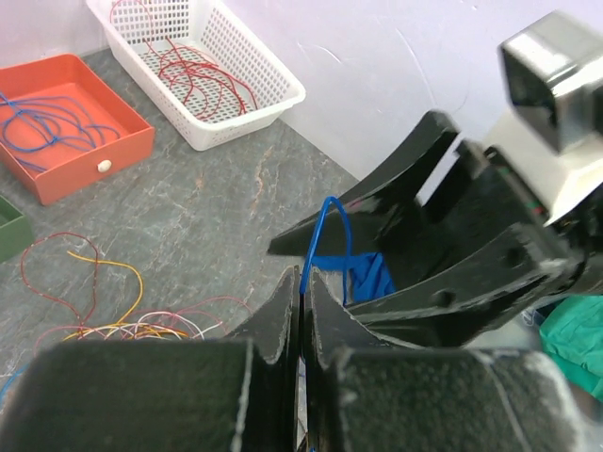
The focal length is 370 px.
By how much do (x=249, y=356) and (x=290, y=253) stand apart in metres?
0.189

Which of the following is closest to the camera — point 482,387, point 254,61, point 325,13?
point 482,387

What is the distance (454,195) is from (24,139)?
2.053 ft

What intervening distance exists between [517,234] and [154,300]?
47.8 centimetres

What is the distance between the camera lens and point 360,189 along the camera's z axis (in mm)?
210

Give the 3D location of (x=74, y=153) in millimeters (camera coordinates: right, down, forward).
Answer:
(-363, -116, 571)

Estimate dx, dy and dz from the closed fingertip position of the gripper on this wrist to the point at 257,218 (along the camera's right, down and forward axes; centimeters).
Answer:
(-8.4, -3.3, 49.8)

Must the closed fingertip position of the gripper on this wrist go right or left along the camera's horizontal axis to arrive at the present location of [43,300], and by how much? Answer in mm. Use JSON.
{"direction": "left", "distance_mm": 326}

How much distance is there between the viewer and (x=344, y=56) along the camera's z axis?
0.704 meters

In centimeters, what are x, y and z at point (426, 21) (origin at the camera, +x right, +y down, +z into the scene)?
(19.6, -33.9, 60.1)

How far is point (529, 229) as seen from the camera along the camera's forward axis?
14.5 cm

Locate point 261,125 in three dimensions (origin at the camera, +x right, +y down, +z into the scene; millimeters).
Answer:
(-92, -205, 743)

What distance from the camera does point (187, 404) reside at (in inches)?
1.17

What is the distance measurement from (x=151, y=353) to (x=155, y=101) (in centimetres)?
72.2

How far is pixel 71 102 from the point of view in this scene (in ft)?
2.021

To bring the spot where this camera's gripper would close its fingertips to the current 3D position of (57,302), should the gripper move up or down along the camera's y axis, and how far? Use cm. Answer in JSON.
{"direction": "down", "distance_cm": 7.6}

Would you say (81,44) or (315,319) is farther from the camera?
(81,44)

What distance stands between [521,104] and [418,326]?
0.113 meters

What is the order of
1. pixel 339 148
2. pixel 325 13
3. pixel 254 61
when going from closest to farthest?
pixel 325 13, pixel 254 61, pixel 339 148

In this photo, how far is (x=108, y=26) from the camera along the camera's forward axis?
60.1 cm

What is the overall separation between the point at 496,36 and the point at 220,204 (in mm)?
517

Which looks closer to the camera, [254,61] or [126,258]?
[126,258]

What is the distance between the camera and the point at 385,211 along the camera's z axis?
21.7cm

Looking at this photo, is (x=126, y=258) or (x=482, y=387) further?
(x=126, y=258)

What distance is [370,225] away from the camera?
22.4 centimetres

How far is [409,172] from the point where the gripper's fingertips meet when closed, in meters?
0.089

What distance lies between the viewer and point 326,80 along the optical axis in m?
0.751
